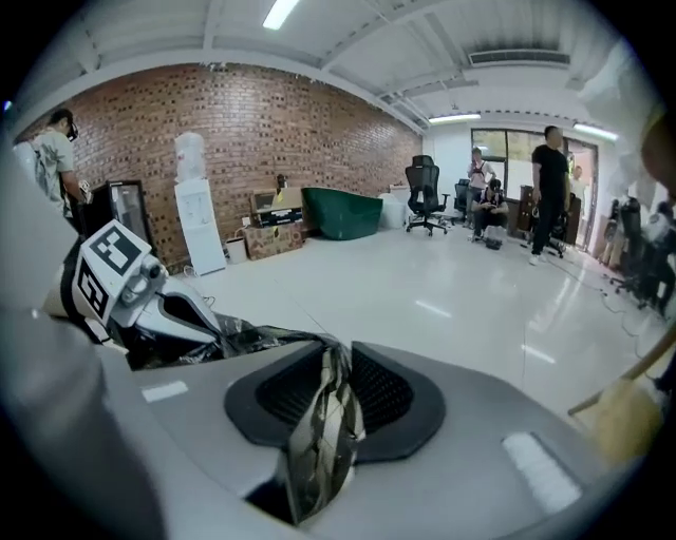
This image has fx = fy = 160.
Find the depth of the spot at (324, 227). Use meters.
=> about 2.02 m
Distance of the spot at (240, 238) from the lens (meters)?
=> about 1.55 m
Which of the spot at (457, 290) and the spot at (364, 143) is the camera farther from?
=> the spot at (364, 143)
